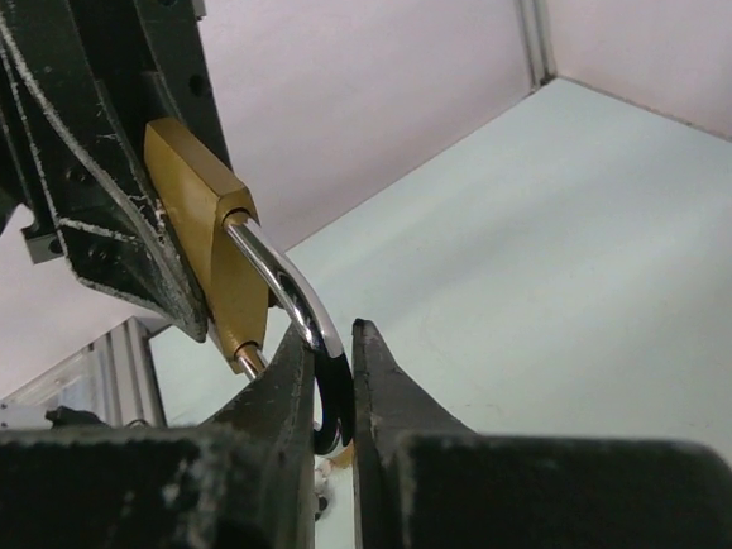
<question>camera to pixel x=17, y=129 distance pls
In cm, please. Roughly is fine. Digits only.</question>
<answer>18</answer>
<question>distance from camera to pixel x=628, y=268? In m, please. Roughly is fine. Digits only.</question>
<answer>0.55</answer>
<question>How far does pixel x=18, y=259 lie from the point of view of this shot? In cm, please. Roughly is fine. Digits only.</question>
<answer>67</answer>
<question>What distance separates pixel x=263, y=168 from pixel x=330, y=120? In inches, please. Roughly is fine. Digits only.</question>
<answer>5</answer>
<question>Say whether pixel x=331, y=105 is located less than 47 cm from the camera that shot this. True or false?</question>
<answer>false</answer>
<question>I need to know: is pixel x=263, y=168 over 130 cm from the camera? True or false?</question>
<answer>false</answer>
